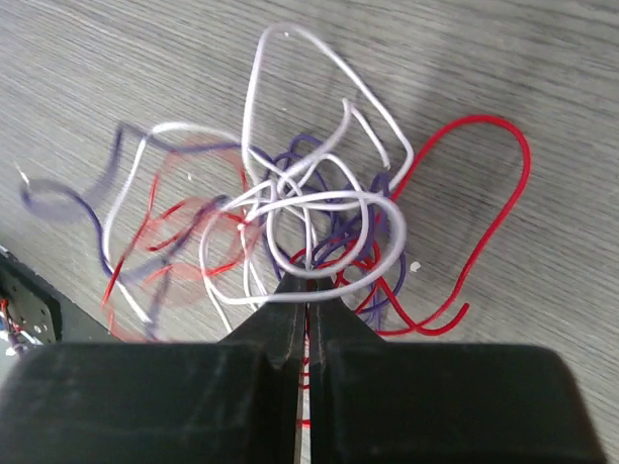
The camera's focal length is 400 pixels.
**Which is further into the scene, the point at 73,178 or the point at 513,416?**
point at 73,178

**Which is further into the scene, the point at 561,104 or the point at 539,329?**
point at 539,329

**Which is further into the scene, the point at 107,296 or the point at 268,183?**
point at 107,296

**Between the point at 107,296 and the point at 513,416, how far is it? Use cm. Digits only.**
30.6

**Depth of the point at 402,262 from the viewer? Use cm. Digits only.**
15.1

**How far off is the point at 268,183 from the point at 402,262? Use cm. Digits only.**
5.8

